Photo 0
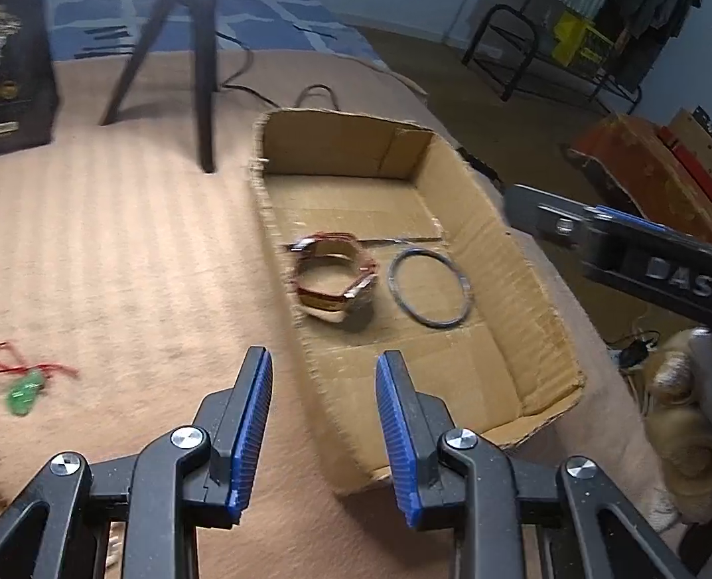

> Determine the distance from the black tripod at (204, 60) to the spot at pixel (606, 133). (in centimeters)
156.6
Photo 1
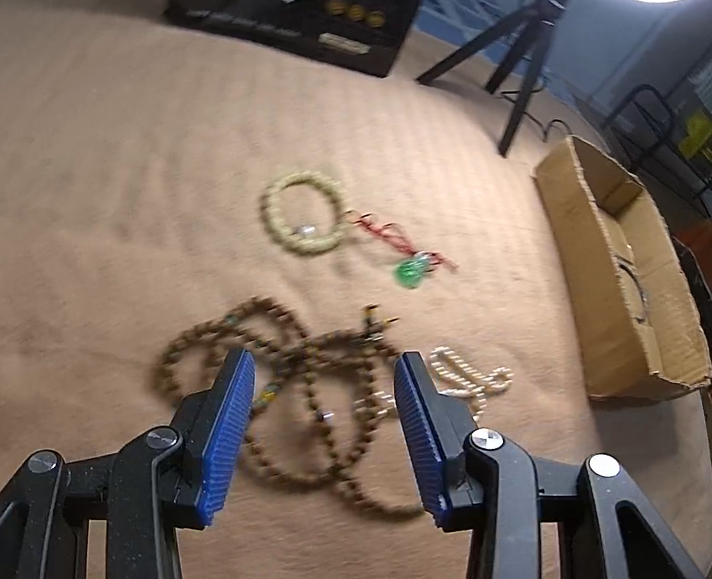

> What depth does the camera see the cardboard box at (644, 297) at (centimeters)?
39.3
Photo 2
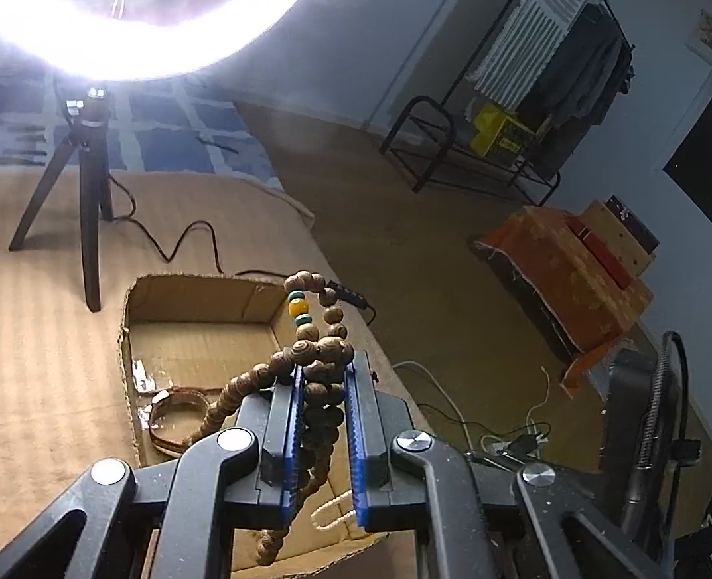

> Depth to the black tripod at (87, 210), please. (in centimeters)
29.8
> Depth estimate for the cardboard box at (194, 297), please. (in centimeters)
36.4
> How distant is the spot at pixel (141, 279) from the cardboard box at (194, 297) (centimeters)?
5.8
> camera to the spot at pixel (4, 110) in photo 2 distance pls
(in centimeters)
43.2
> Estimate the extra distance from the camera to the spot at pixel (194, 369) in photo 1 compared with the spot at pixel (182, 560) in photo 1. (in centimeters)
4.3
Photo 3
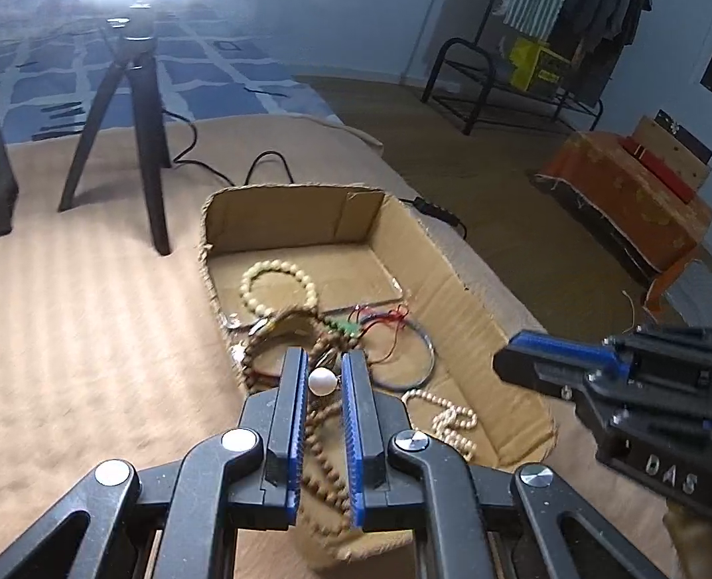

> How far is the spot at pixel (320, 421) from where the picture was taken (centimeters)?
24.7
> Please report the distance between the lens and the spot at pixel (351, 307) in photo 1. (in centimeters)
23.7
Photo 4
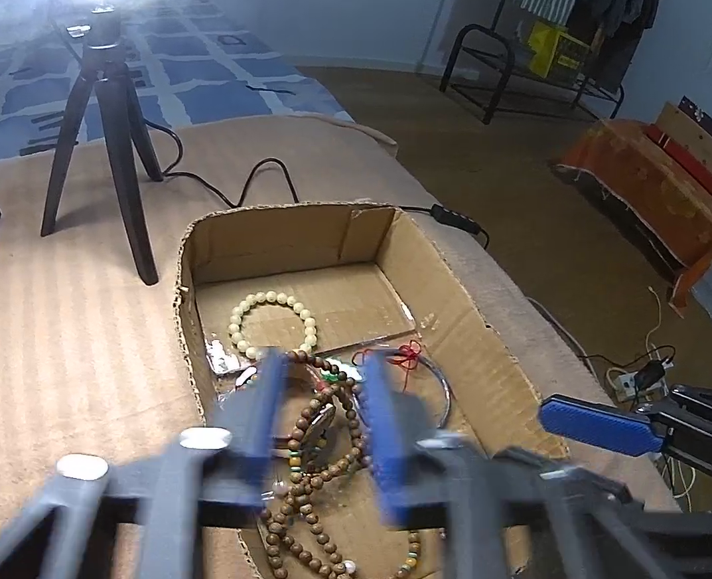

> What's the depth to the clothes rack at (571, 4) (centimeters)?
145.6
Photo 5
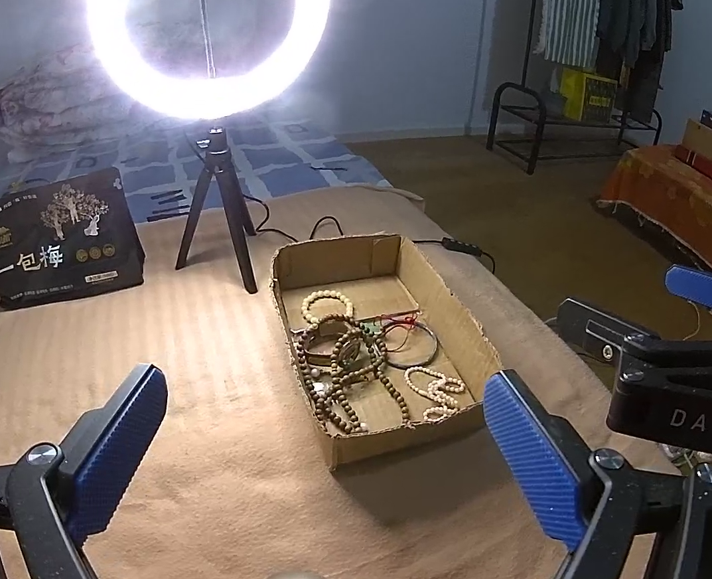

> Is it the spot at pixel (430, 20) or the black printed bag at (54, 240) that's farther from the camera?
spot at pixel (430, 20)
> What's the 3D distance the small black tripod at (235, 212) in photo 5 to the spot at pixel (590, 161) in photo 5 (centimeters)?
226.7
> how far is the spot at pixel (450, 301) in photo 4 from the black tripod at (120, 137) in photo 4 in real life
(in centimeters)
25.8
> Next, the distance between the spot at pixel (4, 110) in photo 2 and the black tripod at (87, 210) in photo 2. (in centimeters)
42.1
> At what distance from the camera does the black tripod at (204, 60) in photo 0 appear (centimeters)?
26.7
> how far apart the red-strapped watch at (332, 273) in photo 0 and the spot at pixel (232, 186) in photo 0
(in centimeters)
11.3
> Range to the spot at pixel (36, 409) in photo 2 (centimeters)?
24.4
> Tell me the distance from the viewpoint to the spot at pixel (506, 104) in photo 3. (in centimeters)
225.4
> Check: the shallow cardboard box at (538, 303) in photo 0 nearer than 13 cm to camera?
Nope.
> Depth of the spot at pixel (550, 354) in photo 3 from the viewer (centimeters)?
15.9
